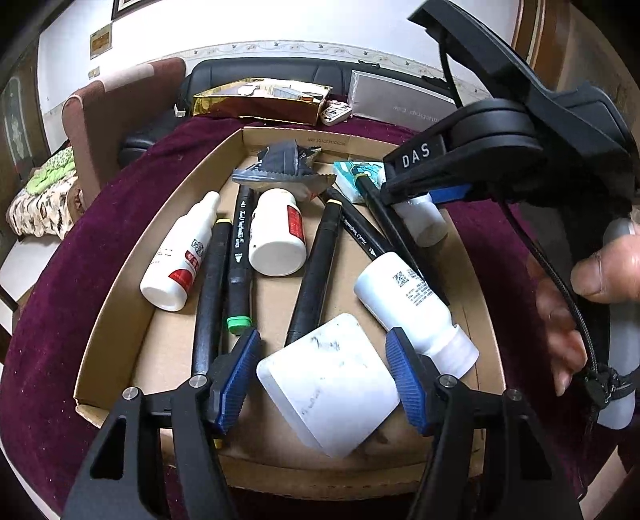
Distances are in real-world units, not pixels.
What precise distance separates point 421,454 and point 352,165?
243 millimetres

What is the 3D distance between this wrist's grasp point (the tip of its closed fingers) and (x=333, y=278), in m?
0.04

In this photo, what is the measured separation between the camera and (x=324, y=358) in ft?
0.29

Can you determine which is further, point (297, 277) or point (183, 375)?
point (297, 277)

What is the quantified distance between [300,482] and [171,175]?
289 mm

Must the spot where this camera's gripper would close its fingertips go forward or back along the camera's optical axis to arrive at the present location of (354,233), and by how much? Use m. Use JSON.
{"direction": "forward", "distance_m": 0.047}

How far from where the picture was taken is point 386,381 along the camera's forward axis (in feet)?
0.29

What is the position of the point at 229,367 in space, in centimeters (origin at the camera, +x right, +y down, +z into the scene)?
(-3.4, 3.5, 8.0)

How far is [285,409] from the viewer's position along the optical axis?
8.3 cm

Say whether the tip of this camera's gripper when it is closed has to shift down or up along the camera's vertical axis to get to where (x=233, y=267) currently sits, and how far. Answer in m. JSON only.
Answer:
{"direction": "up", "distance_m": 0.037}

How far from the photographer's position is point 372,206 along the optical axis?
18.8 centimetres

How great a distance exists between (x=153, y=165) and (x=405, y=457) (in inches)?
14.03

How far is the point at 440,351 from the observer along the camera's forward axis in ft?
0.34

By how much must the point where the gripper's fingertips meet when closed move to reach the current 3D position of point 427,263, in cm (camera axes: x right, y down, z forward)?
(7.0, -4.0, 2.1)

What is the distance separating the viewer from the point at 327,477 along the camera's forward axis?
8.1 centimetres

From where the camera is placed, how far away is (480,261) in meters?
0.20

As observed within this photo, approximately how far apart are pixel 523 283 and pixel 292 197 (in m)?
0.24

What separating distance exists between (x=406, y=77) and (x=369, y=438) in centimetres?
172.5

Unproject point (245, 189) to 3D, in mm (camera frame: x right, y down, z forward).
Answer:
(-60, -65, 181)

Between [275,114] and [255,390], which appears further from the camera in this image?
[275,114]

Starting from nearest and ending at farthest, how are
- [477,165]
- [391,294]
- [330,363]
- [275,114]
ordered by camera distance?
1. [477,165]
2. [330,363]
3. [391,294]
4. [275,114]

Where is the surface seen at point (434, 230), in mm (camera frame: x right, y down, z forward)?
(81, -29, 162)

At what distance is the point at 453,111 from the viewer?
384 mm

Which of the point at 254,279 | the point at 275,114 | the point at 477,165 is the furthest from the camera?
the point at 275,114

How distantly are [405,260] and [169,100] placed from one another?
1.71 meters

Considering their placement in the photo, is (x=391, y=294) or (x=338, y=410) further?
(x=391, y=294)

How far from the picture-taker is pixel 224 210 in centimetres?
18.8
